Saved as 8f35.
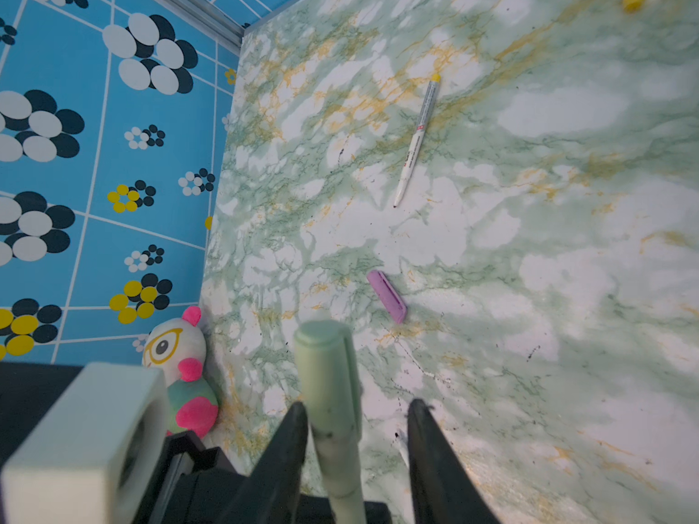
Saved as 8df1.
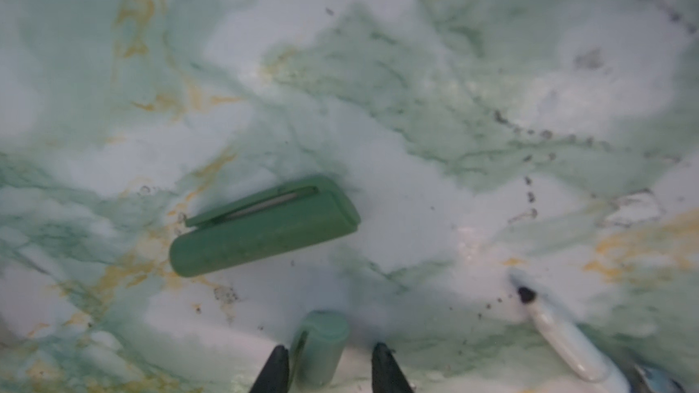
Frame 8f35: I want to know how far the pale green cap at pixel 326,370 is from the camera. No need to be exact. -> The pale green cap at pixel 326,370 sits about 73 mm away.
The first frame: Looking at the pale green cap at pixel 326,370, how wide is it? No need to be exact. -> My estimate is 15 mm.
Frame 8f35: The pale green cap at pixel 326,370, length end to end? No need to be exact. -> I'd put the pale green cap at pixel 326,370 at 28 mm.
